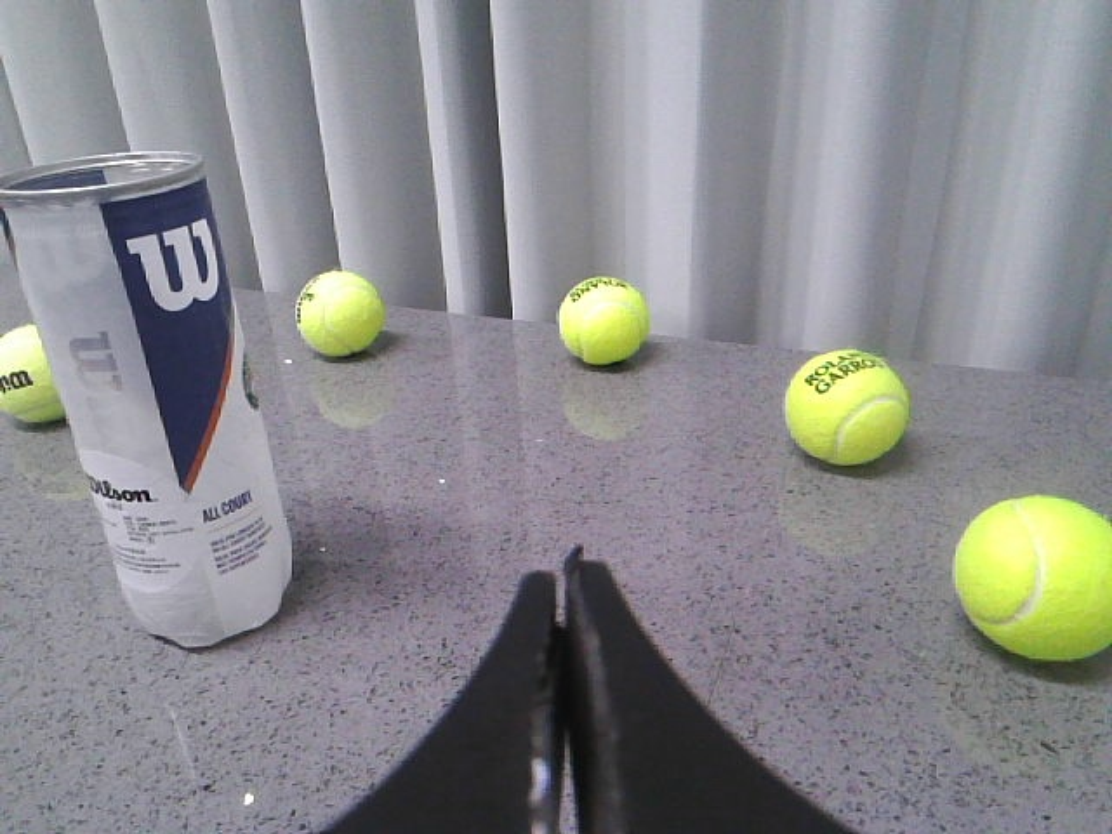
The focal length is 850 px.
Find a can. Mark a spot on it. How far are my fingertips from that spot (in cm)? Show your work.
Where the fingertips would meet: pixel (572, 631), depth ≈ 11.7 cm
Can: pixel (113, 242), depth ≈ 29.5 cm
Forward = object depth − fingertip depth = 29.5 − 11.7 = 17.8 cm
Right of the fingertips ≈ -15.2 cm
Down from the fingertips ≈ -8.5 cm
Straight-line distance = √(forward² + right² + down²) = √(17.8² + (-15.2)² + (-8.5)²) = 24.9 cm
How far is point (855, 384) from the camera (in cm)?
47.5
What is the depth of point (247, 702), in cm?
36.1
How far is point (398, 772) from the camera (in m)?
0.070
